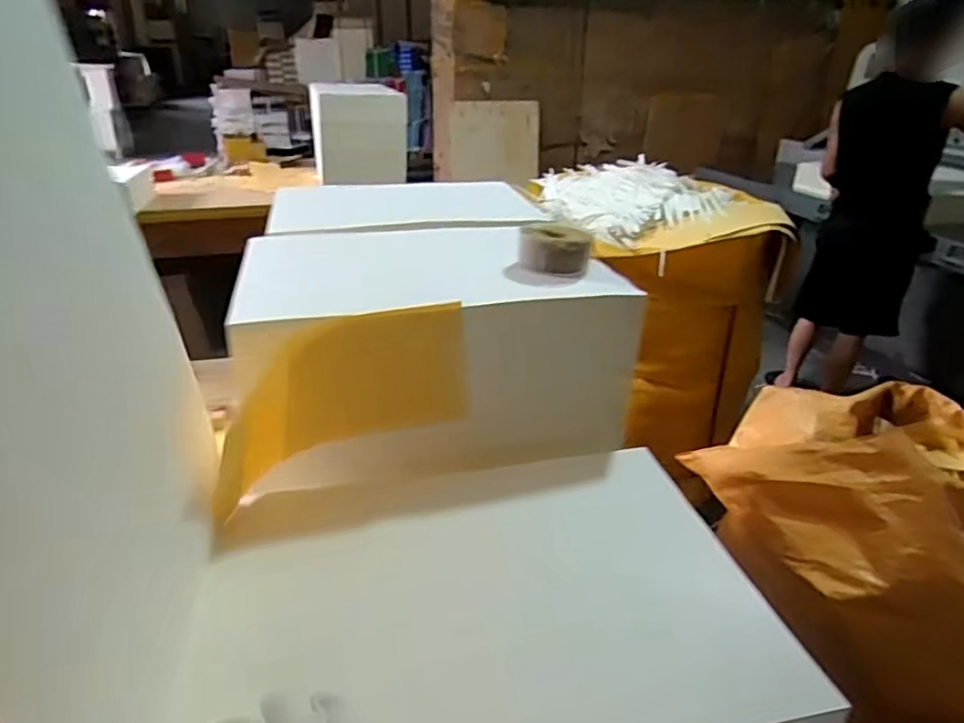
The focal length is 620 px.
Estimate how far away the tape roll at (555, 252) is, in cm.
66.0
